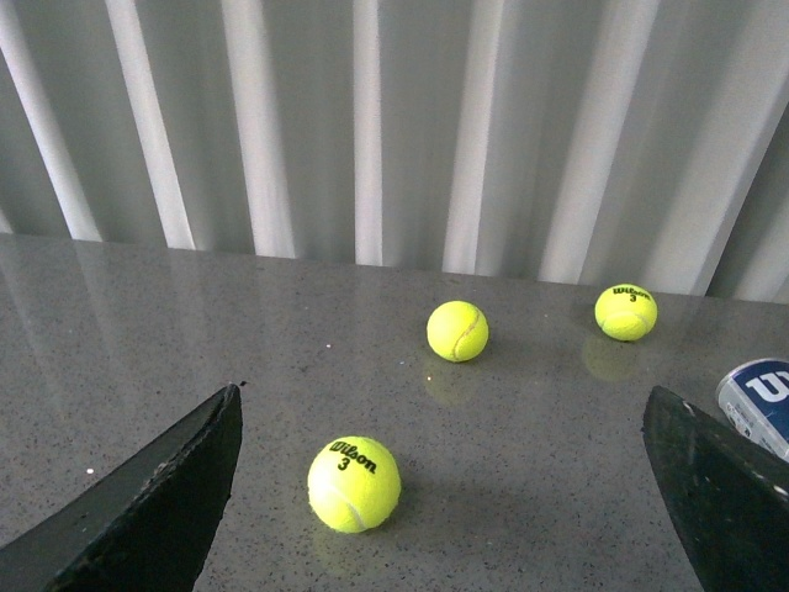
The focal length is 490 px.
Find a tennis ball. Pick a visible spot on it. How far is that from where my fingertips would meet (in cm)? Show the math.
Where the fingertips would meet: at (437, 407), depth ~ 10.2 cm
Tennis ball: at (354, 485), depth ~ 33.9 cm
Forward = object depth - fingertip depth = 33.9 - 10.2 = 23.7 cm
Right of the fingertips ~ -3.6 cm
Down from the fingertips ~ 10.4 cm
Total distance = sqrt(forward**2 + right**2 + down**2) = sqrt(23.7**2 + (-3.6)**2 + 10.4**2) = 26.1 cm
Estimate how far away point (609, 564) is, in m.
0.353
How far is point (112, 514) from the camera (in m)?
0.064
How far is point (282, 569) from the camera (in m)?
0.340
